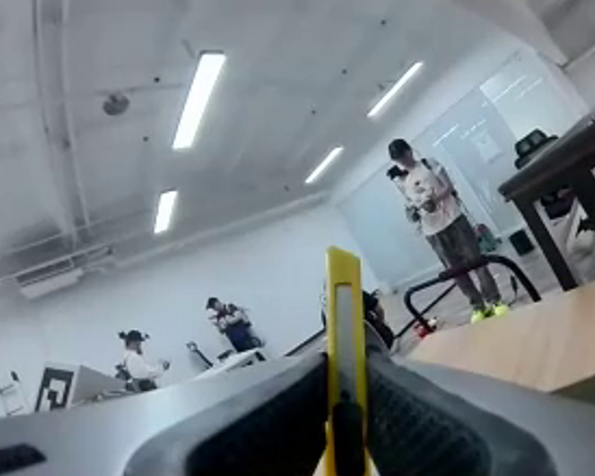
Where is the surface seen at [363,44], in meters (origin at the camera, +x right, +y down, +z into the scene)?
(0.918, -2.841, 4.232)

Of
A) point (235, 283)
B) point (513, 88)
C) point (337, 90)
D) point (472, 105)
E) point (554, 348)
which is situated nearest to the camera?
point (554, 348)

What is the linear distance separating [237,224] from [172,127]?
245.6 centimetres

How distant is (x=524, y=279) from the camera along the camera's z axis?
90.1 cm

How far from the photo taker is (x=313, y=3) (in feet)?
10.229

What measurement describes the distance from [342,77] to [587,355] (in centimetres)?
521.0

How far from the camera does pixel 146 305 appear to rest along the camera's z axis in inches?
203.89

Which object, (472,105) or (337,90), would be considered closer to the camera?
(472,105)

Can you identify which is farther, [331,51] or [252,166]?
[252,166]

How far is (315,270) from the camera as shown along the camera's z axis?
20.892 ft

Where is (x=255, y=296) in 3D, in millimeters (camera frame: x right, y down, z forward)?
(-748, 1032, 5834)

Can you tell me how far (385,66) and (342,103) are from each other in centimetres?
102.1

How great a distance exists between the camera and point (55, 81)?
2.285 metres

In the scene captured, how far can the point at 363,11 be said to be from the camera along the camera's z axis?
3.576 m

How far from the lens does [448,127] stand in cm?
485.1

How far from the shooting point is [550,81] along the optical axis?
11.487ft

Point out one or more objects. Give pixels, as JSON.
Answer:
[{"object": "knife", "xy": [342, 374]}]

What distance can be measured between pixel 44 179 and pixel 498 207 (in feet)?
20.035
